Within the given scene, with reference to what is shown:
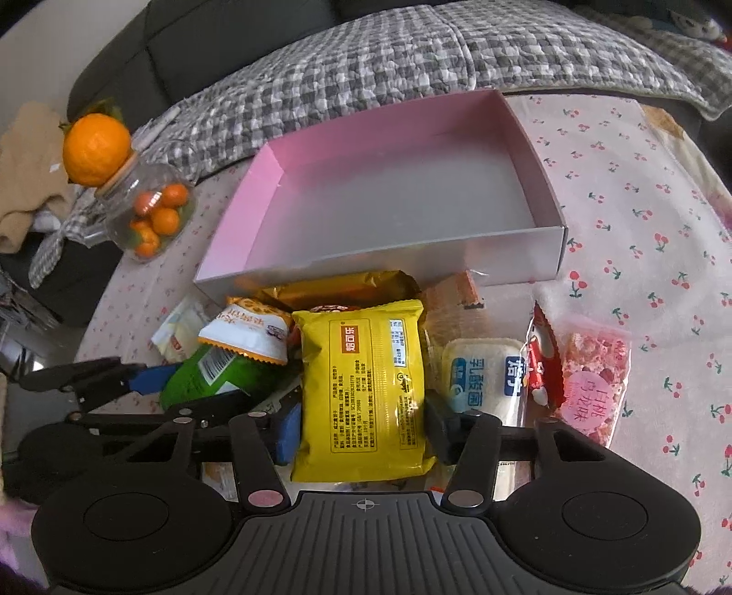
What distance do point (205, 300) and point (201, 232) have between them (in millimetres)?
121

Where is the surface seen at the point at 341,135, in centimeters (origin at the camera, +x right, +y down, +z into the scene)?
(-2.6, -18.5, 31.6)

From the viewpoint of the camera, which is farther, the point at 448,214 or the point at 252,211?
the point at 252,211

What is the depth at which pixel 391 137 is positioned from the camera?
313mm

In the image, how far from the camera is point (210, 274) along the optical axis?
24.7 centimetres

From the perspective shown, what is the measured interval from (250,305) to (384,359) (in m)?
0.10

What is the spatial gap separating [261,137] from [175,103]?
718 mm

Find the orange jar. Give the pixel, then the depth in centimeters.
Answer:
(147, 215), 36.6 centimeters

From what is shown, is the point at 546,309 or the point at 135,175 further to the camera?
the point at 135,175

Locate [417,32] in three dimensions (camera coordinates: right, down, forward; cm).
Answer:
(6.9, -39.0, 34.6)

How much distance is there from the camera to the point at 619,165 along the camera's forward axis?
0.705ft

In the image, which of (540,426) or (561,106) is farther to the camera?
(561,106)

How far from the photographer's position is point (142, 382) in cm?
18.9

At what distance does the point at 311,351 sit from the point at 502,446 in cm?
9.3

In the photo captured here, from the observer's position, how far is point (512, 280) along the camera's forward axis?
195 millimetres

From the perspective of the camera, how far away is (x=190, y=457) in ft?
0.22

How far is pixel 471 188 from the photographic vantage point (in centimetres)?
25.3

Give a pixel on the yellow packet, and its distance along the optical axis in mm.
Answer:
(371,389), 137 mm

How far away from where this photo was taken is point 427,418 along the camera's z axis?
12.6 cm
